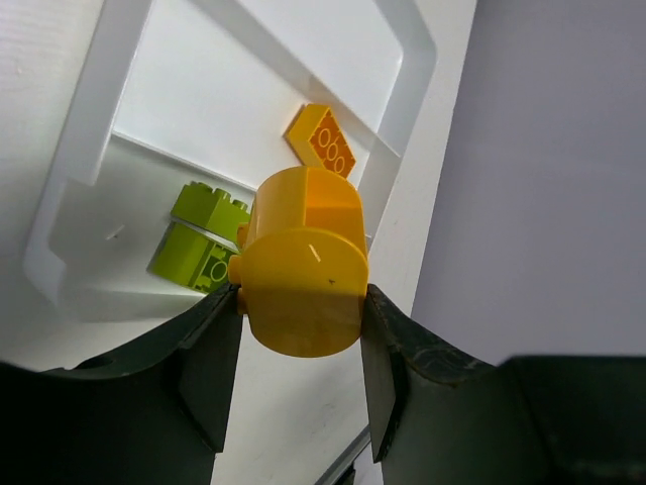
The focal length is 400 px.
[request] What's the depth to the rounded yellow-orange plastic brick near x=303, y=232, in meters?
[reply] 0.115 meters
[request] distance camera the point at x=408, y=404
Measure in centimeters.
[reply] 7.0 centimeters
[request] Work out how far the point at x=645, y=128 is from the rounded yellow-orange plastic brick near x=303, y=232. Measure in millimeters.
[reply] 553 millimeters
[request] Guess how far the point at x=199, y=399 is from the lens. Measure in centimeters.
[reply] 9.2 centimeters
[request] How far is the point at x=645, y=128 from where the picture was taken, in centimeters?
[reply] 47.2 centimeters
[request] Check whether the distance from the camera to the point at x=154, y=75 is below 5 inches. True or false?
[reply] false
